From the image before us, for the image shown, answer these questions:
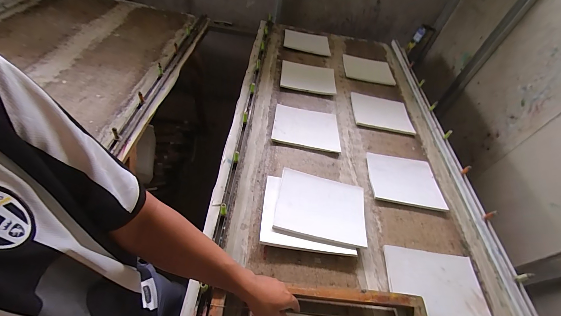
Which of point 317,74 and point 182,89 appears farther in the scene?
point 182,89

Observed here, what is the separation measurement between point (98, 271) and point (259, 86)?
915 millimetres

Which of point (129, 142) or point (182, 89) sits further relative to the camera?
point (182, 89)

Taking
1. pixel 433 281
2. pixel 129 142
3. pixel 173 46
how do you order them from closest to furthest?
1. pixel 433 281
2. pixel 129 142
3. pixel 173 46

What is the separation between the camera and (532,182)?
100.3 cm

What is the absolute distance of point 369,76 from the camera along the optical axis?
123.7cm

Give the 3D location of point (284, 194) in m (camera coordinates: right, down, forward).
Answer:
(0.013, 0.112, 0.758)

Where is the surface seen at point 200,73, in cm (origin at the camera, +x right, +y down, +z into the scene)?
(-51.0, -53.8, 156.0)

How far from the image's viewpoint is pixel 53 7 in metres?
1.074

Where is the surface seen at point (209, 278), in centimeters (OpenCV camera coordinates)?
(-12.9, 21.9, 44.7)

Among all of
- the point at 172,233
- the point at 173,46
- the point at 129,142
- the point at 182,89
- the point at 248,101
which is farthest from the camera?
the point at 182,89

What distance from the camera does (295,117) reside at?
992 mm

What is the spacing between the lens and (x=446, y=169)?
947 mm

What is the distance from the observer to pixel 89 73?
3.036ft

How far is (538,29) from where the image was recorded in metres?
1.013

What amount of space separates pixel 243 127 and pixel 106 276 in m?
0.597

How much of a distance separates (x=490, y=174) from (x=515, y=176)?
0.429ft

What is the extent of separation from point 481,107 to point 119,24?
1.811m

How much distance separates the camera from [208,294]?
0.539m

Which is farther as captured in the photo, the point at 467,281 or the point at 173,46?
the point at 173,46

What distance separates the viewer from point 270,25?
4.471 feet

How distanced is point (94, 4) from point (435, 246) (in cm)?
172.0

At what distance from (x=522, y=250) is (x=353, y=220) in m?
0.872
